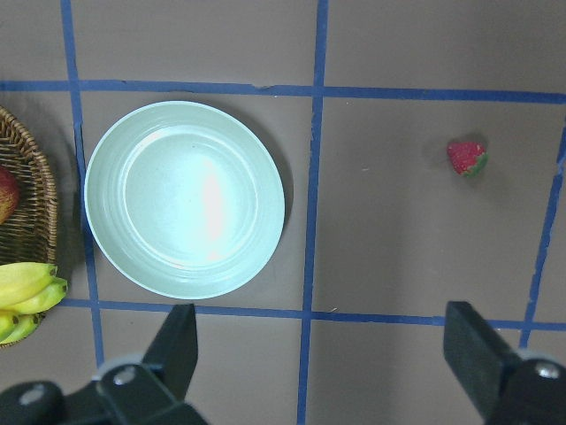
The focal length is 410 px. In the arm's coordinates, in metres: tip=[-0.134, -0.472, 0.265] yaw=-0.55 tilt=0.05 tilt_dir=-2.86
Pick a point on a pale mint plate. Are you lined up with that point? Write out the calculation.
Pale mint plate: pixel (186, 204)
Where the gripper would land: (315, 187)
Gap right in the picture ≈ -0.132 m
Gap up in the picture ≈ -0.015 m
Picture right, in the arm's axes = (cos(yaw), sin(yaw)) = (cos(-0.55), sin(-0.55)) = (0.853, -0.523)
Picture up, in the arm's axes = (-sin(yaw), cos(yaw)) = (0.523, 0.853)
Move = gap right × picture right + gap up × picture up = -0.132 × (0.853, -0.523) + (-0.015) × (0.523, 0.853) = (-0.120, 0.056) m
New position = tip + move = (-0.134, -0.472) + (-0.120, 0.056) = (-0.254, -0.416) m
Length of the move = √((-0.120)² + 0.056²) = 0.132 m
Lined up (within 0.02 m)? 0.132 ≥ 0.02, so no
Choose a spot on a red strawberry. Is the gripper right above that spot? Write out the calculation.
Red strawberry: pixel (469, 155)
Where the gripper would land: (315, 187)
Gap right in the picture ≈ 0.138 m
Gap up in the picture ≈ 0.034 m
Picture right, in the arm's axes = (cos(yaw), sin(yaw)) = (cos(-0.55), sin(-0.55)) = (0.853, -0.523)
Picture up, in the arm's axes = (-sin(yaw), cos(yaw)) = (0.523, 0.853)
Move = gap right × picture right + gap up × picture up = 0.138 × (0.853, -0.523) + 0.034 × (0.523, 0.853) = (0.135, -0.043) m
New position = tip + move = (-0.134, -0.472) + (0.135, -0.043) = (0.001, -0.515) m
Length of the move = √(0.135² + (-0.043)²) = 0.142 m
Lined up (within 0.02 m)? 0.142 ≥ 0.02, so no
